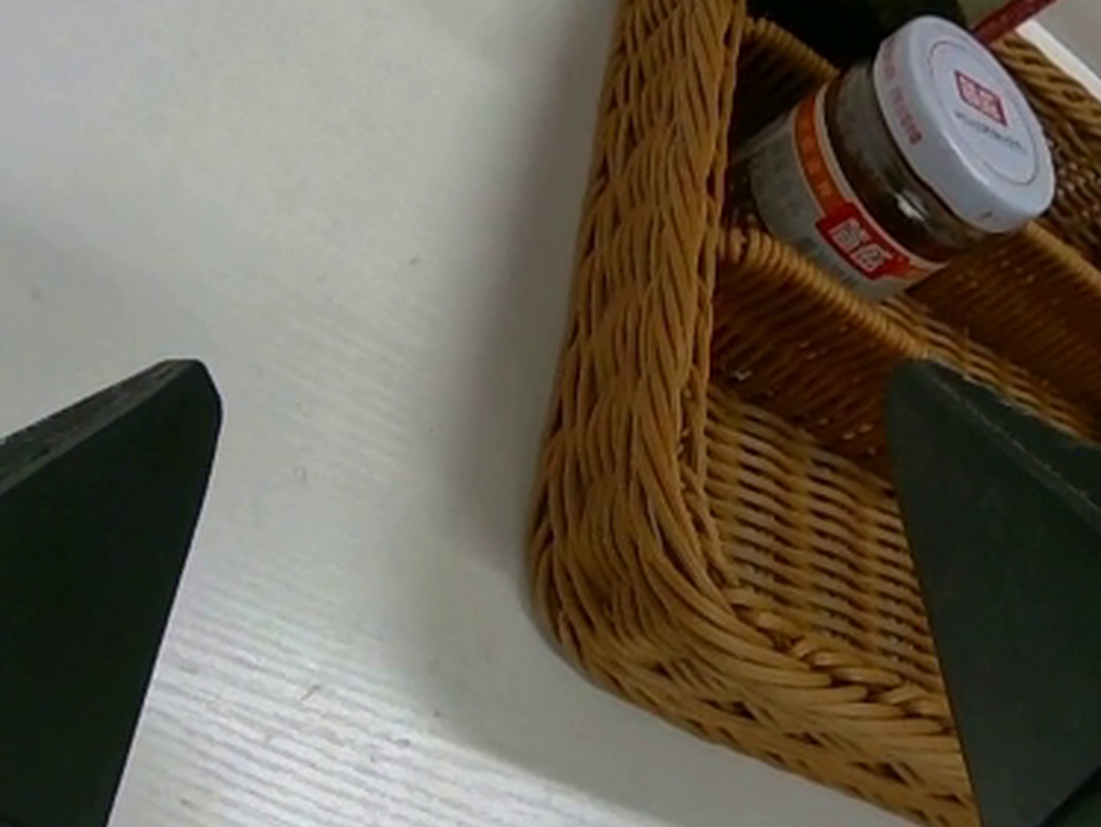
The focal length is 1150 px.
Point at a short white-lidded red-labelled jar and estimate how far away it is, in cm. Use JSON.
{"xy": [908, 163], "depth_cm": 28.9}
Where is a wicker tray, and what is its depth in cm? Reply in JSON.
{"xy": [796, 657], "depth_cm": 23.5}
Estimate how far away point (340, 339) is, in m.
0.277
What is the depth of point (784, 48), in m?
0.341
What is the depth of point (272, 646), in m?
0.234
